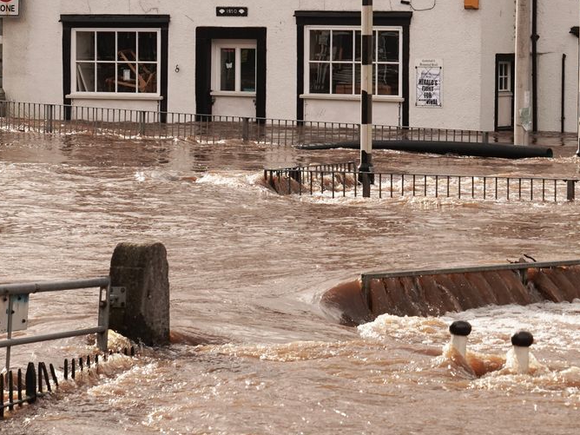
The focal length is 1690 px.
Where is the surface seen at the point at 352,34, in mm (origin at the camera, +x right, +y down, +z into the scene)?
(1372, -4004, 36826)

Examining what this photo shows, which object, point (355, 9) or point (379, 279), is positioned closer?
point (379, 279)

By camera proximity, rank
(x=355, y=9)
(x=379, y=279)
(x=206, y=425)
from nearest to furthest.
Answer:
1. (x=206, y=425)
2. (x=379, y=279)
3. (x=355, y=9)

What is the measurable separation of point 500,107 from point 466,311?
872 inches

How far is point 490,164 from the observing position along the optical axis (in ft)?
90.7

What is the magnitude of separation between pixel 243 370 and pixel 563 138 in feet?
76.7

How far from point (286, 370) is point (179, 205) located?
9563 mm

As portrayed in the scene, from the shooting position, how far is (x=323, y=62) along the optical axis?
122ft

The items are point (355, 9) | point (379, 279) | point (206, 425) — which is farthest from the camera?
point (355, 9)

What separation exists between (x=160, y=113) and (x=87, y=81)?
3.57 meters

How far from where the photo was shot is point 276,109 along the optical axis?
37671 millimetres

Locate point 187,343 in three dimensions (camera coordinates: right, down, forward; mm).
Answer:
(-746, 917, 12401)

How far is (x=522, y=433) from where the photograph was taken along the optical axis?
996cm

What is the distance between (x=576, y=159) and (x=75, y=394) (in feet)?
59.3

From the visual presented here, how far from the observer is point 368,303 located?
14.5 m

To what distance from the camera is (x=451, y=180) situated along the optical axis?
24.4m

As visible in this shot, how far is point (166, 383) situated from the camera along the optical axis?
11.1 meters

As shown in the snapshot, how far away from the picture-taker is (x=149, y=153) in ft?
95.6

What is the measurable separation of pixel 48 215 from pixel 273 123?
1733 cm

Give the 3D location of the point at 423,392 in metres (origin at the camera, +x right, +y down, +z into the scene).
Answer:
(0.88, 1.16, 11.16)

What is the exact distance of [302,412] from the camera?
10388mm

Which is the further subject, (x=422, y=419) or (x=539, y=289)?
(x=539, y=289)
